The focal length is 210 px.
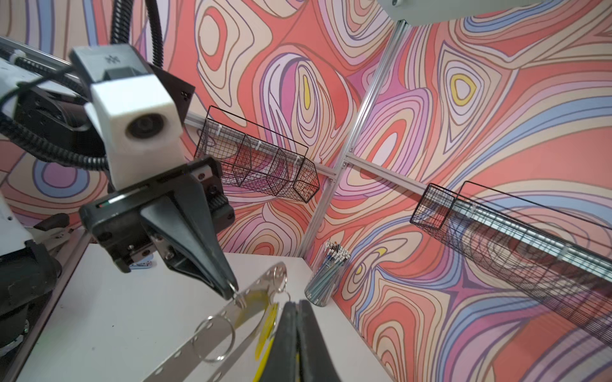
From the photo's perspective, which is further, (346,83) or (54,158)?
(346,83)

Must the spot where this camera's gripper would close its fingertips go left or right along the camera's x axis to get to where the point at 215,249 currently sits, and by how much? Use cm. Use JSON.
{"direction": "left", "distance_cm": 5.1}

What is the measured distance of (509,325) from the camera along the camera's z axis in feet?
1.465

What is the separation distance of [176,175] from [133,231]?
0.049 metres

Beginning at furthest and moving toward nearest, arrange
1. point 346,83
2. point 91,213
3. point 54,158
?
point 346,83
point 54,158
point 91,213

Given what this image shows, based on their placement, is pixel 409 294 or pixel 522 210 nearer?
pixel 522 210

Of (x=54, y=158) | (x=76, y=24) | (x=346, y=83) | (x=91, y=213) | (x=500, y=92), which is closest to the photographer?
(x=91, y=213)

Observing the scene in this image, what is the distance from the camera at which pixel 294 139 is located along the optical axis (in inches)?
30.72

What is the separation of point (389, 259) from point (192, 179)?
2.208 ft

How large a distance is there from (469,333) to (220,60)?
35.16 inches

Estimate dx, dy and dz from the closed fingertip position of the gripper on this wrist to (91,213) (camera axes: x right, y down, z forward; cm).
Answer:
(-13.1, -3.7, 4.6)

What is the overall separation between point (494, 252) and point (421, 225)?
0.569 ft

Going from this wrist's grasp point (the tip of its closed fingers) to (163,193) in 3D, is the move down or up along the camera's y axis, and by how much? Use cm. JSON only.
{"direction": "up", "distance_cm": 4.9}

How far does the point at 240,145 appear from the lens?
2.205ft

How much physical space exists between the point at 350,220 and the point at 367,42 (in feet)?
2.045

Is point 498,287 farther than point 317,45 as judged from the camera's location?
No

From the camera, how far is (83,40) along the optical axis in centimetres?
46.4

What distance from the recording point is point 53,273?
31.8 cm

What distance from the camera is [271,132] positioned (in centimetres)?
73.3

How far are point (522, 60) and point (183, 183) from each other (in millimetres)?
805

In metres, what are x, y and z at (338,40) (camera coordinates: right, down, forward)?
(0.156, -0.482, 0.731)

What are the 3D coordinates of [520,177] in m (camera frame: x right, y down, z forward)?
(0.513, -0.028, 0.483)

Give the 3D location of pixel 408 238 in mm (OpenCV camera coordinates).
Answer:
(349, 138, 649)

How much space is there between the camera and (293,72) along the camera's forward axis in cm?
69.6

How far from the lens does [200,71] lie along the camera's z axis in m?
0.580

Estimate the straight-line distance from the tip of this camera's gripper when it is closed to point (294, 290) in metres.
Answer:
0.680

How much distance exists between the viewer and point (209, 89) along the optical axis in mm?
603
